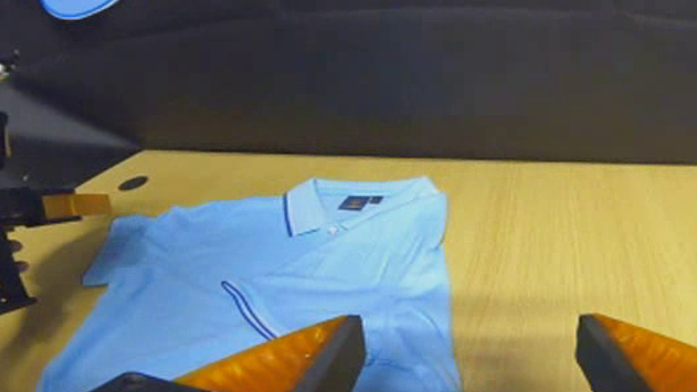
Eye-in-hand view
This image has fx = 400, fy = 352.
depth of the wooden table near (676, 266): 25.9 cm or so.
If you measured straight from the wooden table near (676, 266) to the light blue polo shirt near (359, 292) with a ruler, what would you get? Best guess: 28.5 cm.
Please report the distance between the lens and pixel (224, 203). It's roughly 50.4 cm from the lens.
